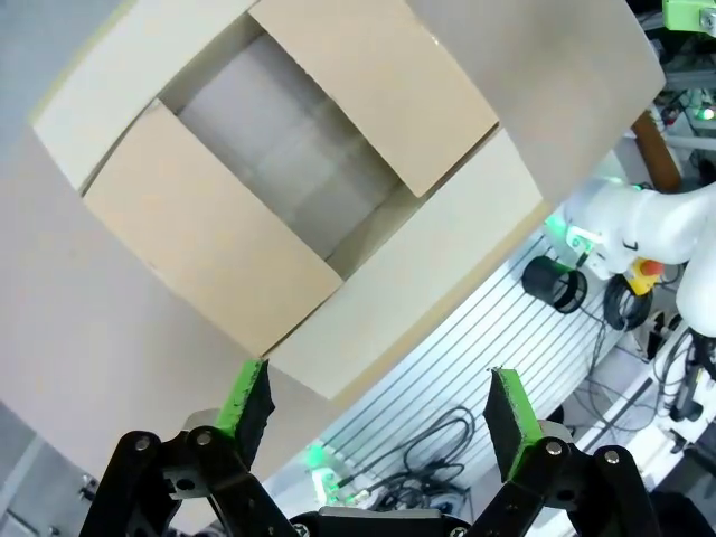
the box at <213, 235> depth estimate = 13.9 inches
the surface at <386, 506> depth estimate = 30.7 inches
the surface at <107, 140> depth estimate = 12.3 inches
the surface at <391, 521> depth estimate = 2.9 inches
the surface at <542, 270> depth estimate = 27.3 inches
the surface at <278, 373> depth estimate = 20.8 inches
more remote of the surface at <52, 270> and the surface at <659, 124> = The surface at <659, 124>
straight-line distance the surface at <659, 124> to the box at <213, 235> = 83.1 inches
